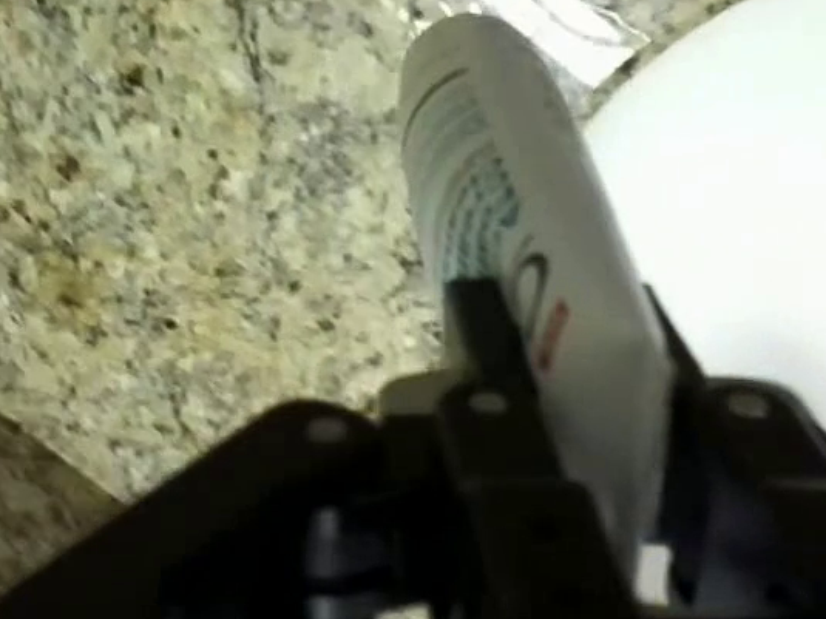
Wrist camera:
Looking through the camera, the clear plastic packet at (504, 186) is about 6.5 inches away.
